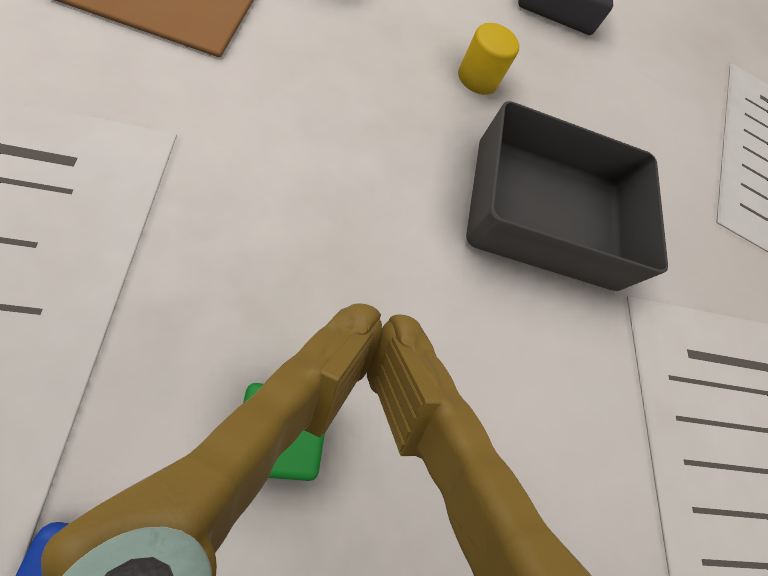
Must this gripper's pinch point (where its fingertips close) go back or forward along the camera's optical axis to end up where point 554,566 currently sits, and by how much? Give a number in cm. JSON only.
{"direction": "back", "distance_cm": 6.9}

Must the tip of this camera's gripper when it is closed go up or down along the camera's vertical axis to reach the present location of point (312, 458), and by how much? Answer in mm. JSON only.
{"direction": "down", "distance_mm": 77}

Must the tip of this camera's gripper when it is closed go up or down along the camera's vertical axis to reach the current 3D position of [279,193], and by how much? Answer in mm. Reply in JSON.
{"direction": "up", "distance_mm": 98}

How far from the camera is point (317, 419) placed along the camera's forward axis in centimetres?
9.8

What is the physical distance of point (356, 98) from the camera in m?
0.348

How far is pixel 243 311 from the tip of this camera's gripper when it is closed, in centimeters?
15.7

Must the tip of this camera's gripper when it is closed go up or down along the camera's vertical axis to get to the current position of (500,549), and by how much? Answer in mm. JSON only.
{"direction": "down", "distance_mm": 31}

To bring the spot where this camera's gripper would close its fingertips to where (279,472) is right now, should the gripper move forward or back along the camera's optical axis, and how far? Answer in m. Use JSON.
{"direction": "forward", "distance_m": 0.064}

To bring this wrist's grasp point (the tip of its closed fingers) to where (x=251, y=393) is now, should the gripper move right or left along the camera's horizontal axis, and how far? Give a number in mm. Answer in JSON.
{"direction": "left", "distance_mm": 74}

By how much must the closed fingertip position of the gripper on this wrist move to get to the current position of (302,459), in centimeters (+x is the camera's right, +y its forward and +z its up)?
(-4.3, 6.8, -7.7)

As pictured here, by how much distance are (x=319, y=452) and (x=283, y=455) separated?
20 mm

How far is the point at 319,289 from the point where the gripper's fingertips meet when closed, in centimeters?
14.9

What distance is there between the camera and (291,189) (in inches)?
11.77

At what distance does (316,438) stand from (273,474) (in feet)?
0.094

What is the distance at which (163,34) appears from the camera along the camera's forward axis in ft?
1.044

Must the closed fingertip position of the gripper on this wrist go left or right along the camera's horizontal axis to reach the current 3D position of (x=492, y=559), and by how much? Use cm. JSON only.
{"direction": "right", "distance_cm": 2.5}

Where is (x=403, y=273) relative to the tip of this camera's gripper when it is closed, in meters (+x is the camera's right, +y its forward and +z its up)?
(0.020, 0.161, 0.032)

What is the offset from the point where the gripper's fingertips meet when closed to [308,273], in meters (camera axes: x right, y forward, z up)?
(-0.055, 0.143, 0.031)

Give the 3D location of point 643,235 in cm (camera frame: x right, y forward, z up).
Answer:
(23.6, 32.5, 4.8)

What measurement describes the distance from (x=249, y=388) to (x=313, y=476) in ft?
0.204
